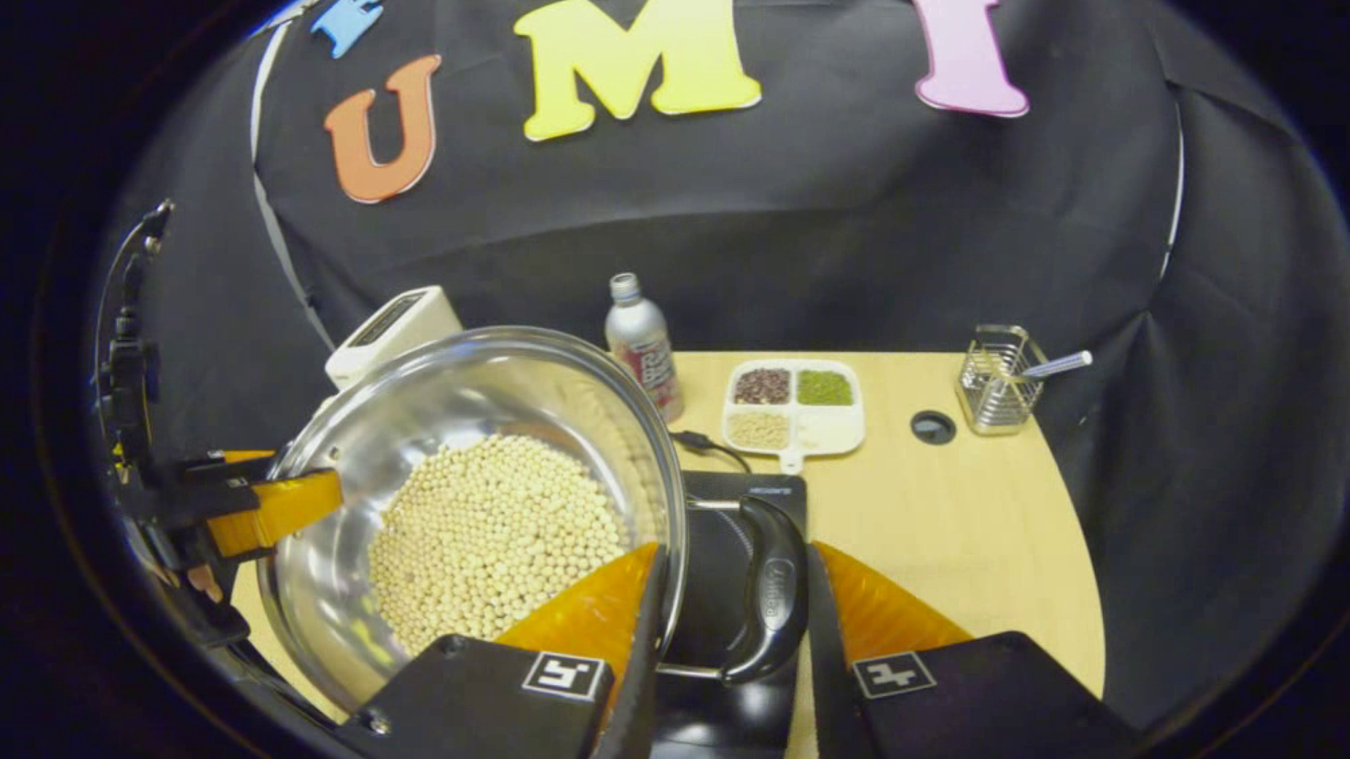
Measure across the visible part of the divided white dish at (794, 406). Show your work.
True size ≈ 16.2 cm
Edge pixels: (723, 415), (864, 415)
Apparent size = 864 - 723 = 141 px
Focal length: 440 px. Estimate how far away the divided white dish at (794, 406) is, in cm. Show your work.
Distance from the camera = focal length × true size / apparent size = 440 × 16.2 / 141 = 50.6 cm
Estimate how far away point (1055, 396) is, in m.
0.714
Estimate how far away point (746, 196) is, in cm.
57.6
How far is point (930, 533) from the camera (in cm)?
34.7
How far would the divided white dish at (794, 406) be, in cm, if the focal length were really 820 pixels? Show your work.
Distance from the camera = focal length × true size / apparent size = 820 × 16.2 / 141 = 94.2 cm
